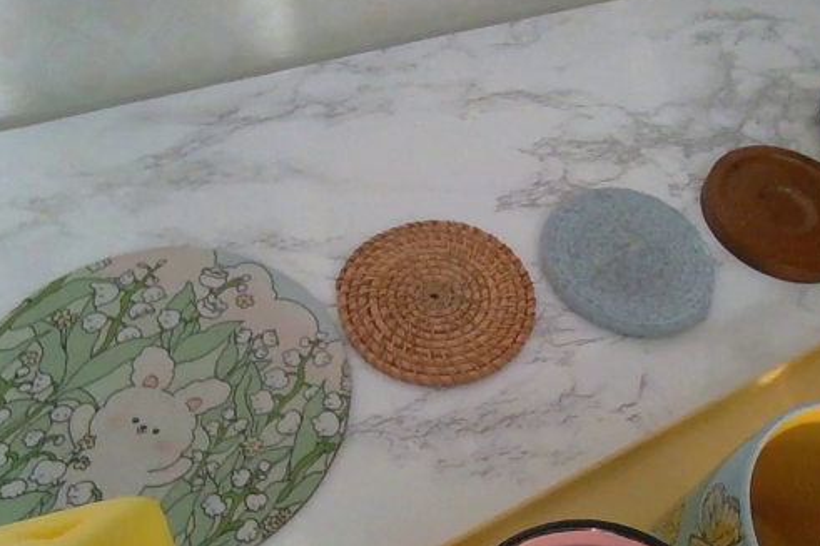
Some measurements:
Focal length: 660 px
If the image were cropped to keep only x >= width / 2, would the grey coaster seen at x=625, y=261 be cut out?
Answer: no
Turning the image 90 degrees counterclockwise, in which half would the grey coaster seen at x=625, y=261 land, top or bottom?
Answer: top
